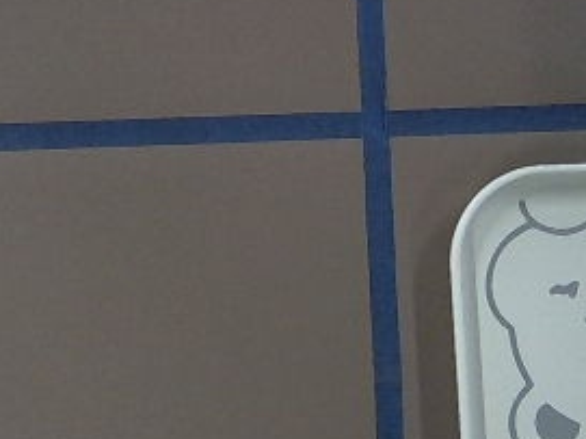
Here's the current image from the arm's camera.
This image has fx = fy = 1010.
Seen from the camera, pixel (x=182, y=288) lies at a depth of 36.2 centimetres.
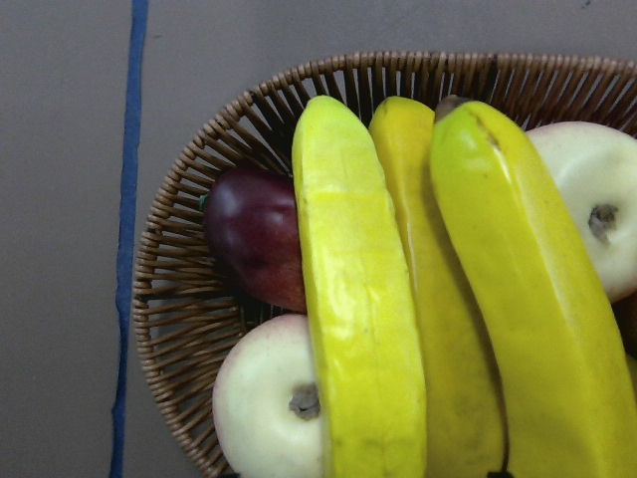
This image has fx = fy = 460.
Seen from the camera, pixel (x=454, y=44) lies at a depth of 24.4 centimetres.
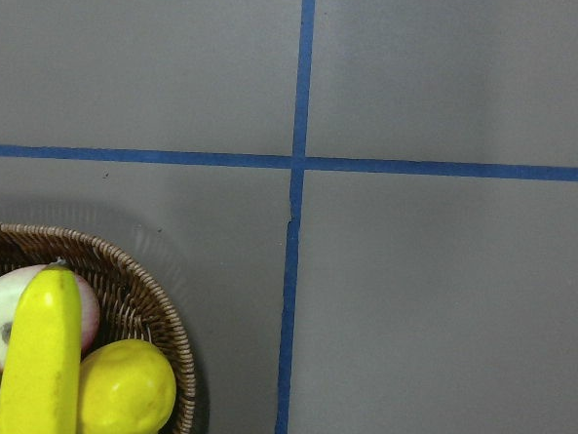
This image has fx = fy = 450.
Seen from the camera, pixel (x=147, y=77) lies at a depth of 36.8 centimetres.
